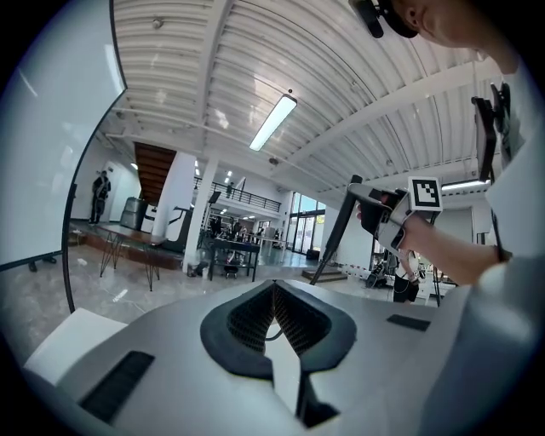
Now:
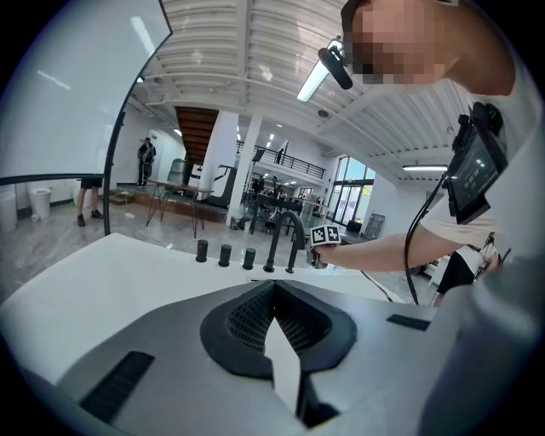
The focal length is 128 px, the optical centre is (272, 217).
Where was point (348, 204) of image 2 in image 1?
[305, 234]
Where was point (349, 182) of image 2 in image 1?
[303, 214]
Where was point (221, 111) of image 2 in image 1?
[179, 152]
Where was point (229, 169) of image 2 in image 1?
[184, 211]
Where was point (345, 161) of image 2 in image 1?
[298, 194]
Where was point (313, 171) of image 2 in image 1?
[270, 205]
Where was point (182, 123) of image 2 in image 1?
[139, 160]
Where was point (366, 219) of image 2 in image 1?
[323, 246]
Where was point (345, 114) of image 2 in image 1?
[293, 160]
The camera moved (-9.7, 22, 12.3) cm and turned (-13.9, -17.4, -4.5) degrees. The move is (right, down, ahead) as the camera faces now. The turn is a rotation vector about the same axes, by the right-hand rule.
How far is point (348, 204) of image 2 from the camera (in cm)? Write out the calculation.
In image 1: (305, 234)
Lens distortion: too large to triangulate
Estimated depth ≈ 561.1 cm
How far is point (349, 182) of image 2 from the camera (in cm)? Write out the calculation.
In image 1: (303, 214)
Lens distortion: too large to triangulate
Estimated depth ≈ 554.6 cm
